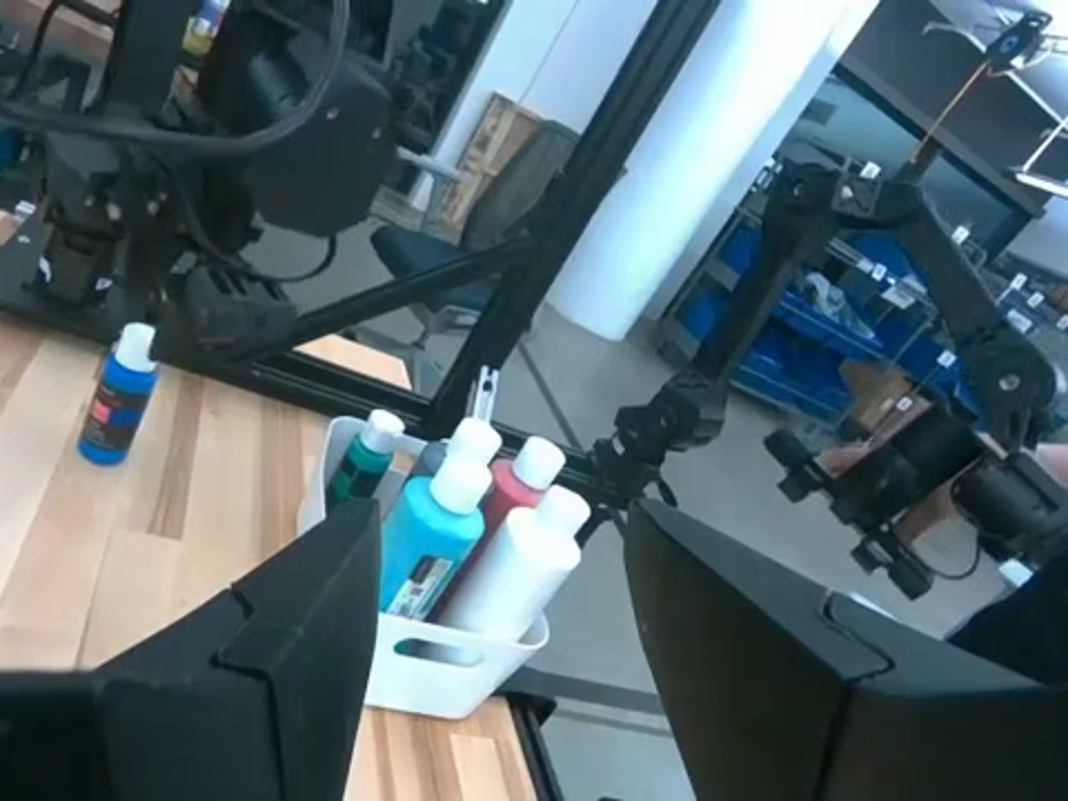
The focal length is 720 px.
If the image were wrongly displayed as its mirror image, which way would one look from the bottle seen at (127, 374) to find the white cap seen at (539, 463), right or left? Left
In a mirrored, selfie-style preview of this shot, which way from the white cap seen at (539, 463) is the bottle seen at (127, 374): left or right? Right
